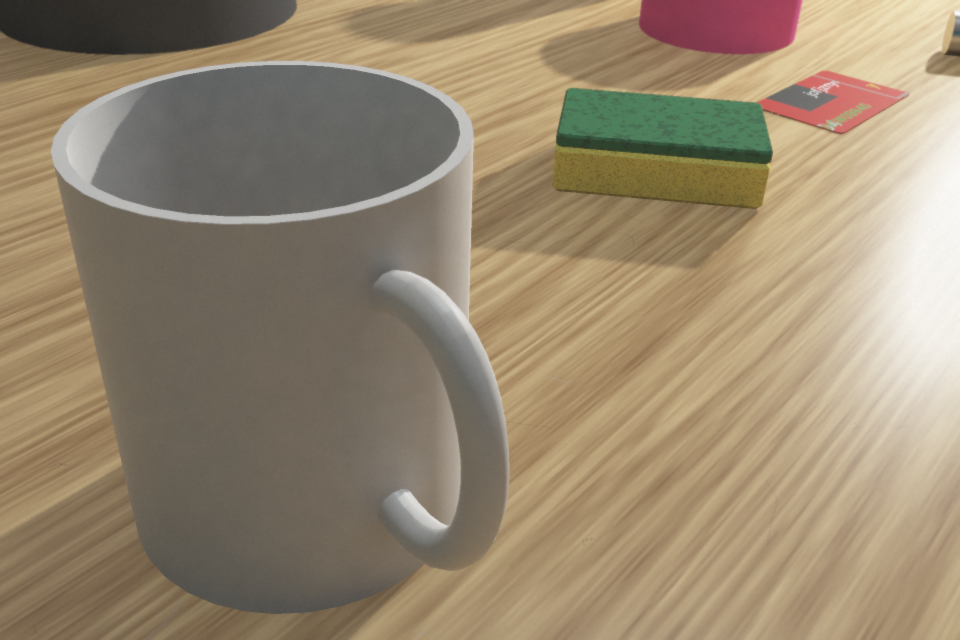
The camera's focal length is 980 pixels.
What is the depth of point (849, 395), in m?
0.323
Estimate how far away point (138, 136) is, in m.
0.244
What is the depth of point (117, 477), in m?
0.281
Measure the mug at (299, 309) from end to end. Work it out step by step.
Physical size: about 14.0 cm
Opposite edges: (244, 63), (365, 597)
Size in the image = sqrt((365 - 244)^2 + (597 - 63)^2) = 548 px
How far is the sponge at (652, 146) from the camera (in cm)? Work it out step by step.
Physical size: about 9.2 cm
Opposite edges: (556, 137), (771, 157)
Size in the image = sqrt((771 - 556)^2 + (157 - 137)^2) = 216 px
Depth = focal length * physical size / size in the image = 980 * 9.2 / 216 = 41.7 cm
